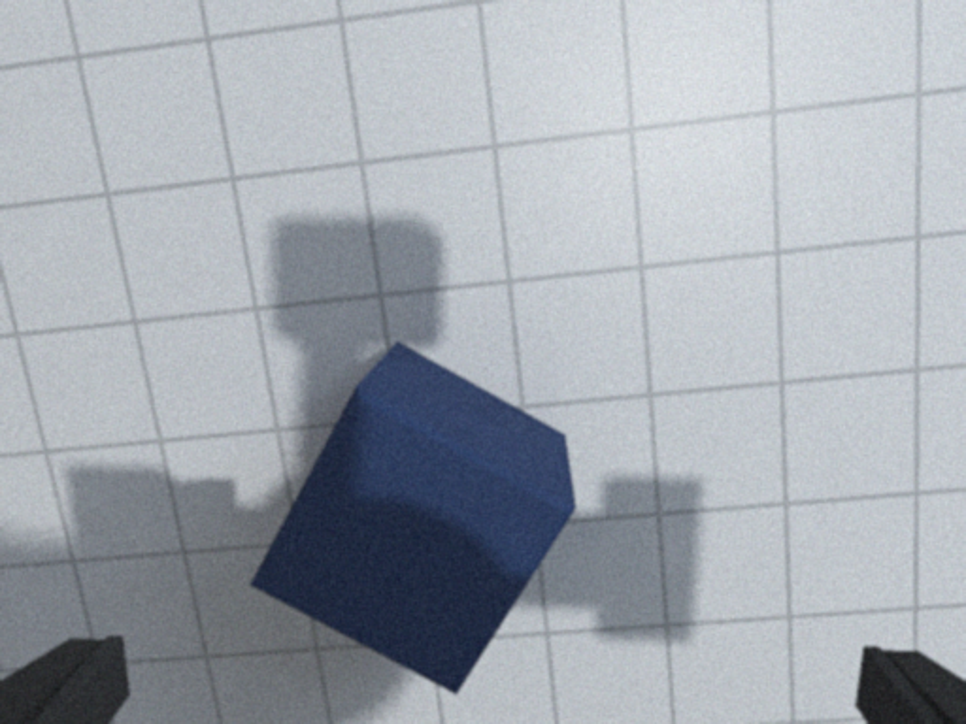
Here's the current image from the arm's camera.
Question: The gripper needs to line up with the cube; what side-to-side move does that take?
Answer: left: 13 mm

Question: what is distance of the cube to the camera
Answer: 141 mm

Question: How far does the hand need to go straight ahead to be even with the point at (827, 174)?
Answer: 86 mm

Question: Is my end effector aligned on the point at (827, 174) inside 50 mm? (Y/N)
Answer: N

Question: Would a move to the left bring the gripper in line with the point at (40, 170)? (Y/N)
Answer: Y

